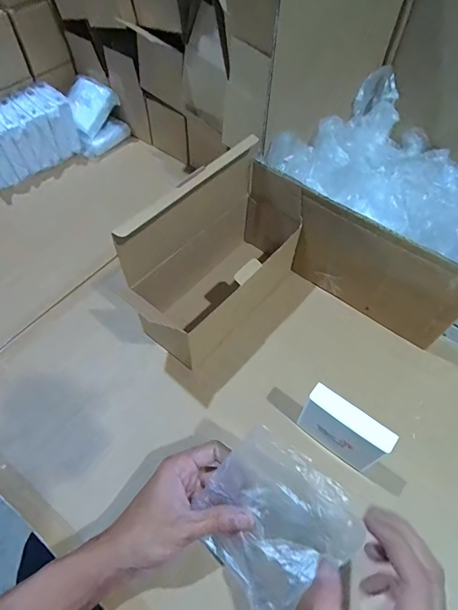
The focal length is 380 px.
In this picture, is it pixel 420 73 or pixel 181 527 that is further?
pixel 420 73

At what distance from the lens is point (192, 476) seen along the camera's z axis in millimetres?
349

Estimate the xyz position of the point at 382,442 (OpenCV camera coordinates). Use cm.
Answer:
(14.1, 12.7, 34.7)

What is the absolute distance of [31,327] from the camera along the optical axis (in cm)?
50.0

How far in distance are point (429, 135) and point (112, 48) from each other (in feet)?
1.756

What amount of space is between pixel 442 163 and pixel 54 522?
2.229 ft

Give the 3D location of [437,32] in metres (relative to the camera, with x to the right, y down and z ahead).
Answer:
(0.288, -0.377, 0.521)

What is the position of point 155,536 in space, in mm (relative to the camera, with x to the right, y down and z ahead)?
(-61, 192, 312)

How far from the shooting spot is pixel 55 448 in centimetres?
41.9

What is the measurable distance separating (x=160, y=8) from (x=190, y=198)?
11.91 inches

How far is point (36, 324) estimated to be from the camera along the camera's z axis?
50.4 centimetres

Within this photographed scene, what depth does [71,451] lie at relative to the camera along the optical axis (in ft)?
1.374

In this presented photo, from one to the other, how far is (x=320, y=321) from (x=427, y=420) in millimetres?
172

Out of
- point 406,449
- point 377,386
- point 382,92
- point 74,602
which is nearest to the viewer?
point 74,602

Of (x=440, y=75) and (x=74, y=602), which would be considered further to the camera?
(x=440, y=75)

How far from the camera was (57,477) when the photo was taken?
400 millimetres

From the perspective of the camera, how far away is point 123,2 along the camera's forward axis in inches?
21.21

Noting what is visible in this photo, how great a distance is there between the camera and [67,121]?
660 millimetres

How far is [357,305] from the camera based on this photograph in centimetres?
52.1

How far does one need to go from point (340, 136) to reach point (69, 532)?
56.7 centimetres

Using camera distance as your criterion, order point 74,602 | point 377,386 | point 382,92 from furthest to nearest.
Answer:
point 382,92, point 377,386, point 74,602

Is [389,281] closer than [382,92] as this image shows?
Yes

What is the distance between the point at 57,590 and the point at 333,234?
0.445 meters
